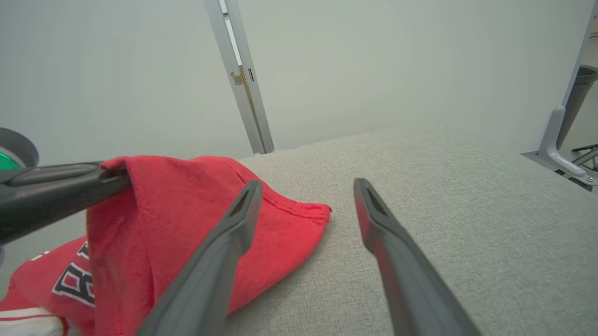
- Who's farther from the camera here, the metal post seen at (239, 87) or the spot at pixel (365, 151)? Answer in a sentence.
- The metal post seen at (239, 87) is deeper.
- Give the depth of the spot at pixel (307, 31) relative to the camera. A rough figure will do. Tell me briefly.
- Estimated at 613 mm.
- How much distance separates the camera from the spot at pixel (292, 241)? A rough figure will do. Answer in a sentence.
- It's roughly 219 mm from the lens.
